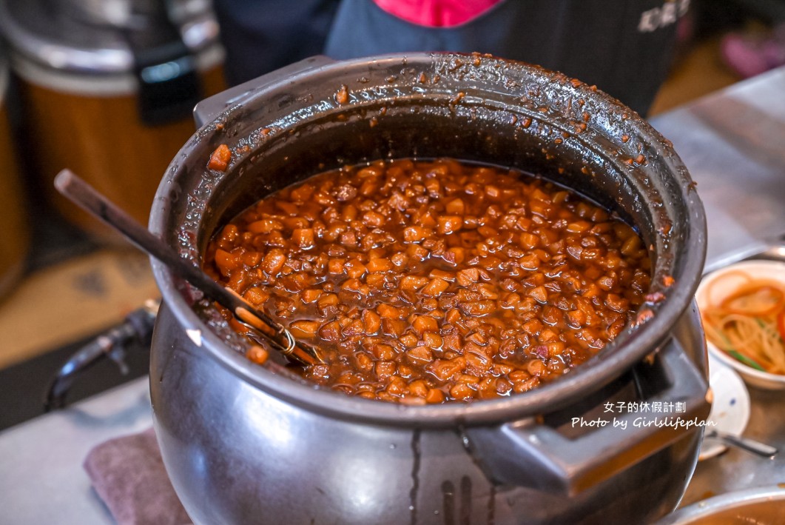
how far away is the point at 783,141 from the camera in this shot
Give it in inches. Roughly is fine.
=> 56 in.
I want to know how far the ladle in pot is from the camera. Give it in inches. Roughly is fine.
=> 30 in.
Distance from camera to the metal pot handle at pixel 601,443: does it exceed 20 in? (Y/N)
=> Y.
